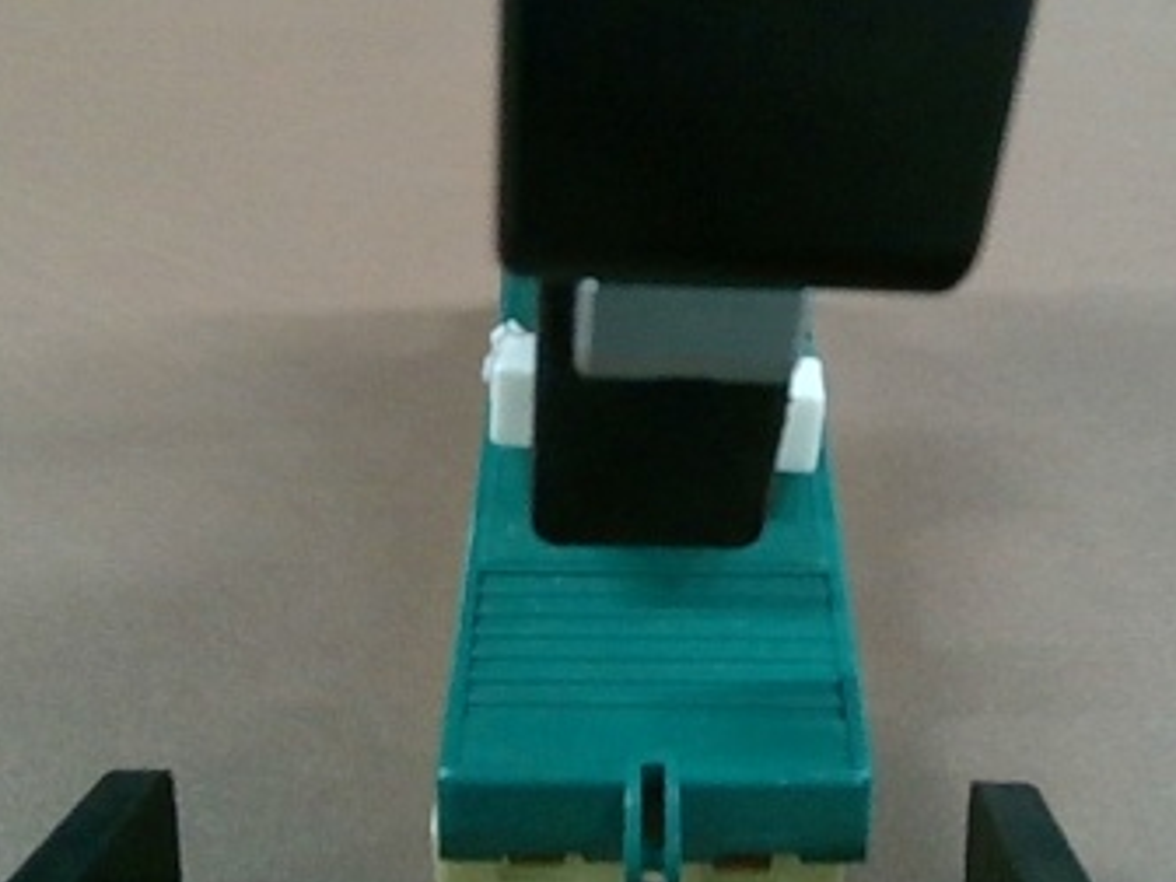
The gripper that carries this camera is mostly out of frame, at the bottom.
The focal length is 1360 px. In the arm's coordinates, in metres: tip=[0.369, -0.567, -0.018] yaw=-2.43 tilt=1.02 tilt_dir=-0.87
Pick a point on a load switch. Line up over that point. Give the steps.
Load switch: pixel (652, 698)
Where the gripper would land: (573, 860)
Error right in the image: about 0.010 m
Error up in the image: about -0.006 m, ignoring height (the point only appears above the landing spot because of the viewpoint)
Image right, in the arm's axes = (cos(yaw), sin(yaw)) = (cos(-2.43), sin(-2.43)) = (-0.757, -0.653)
Image up, in the arm's axes = (-sin(yaw), cos(yaw)) = (0.653, -0.757)
Move = error right * image right + error up * image up = 0.010 * (-0.757, -0.653) + (-0.006) * (0.653, -0.757) = (-0.011, -0.002) m
New position = tip + move = (0.369, -0.567) + (-0.011, -0.002) = (0.358, -0.569) m
Distance to move = sqrt((-0.011)^2 + (-0.002)^2) = 0.011 m
Lined up before moving (within 0.02 m)? 0.011 < 0.02, so yes
